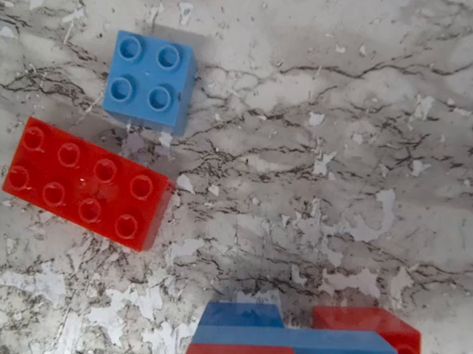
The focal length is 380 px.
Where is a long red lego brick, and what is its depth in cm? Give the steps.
Pixel: (67, 176)
Opposite edges: (15, 153), (161, 218)
Apparent size = √((161 − 15)² + (218 − 153)²) = 160 px
Real size ≈ 6.6 cm
Distance from the camera = focal length × real size ÷ apparent size = 380 × 6.6 ÷ 160 = 15.7 cm
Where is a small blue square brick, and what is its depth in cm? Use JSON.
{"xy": [150, 81], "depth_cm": 15.9}
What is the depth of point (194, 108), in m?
0.177
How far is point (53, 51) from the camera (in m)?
0.180
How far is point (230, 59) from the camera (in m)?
0.177
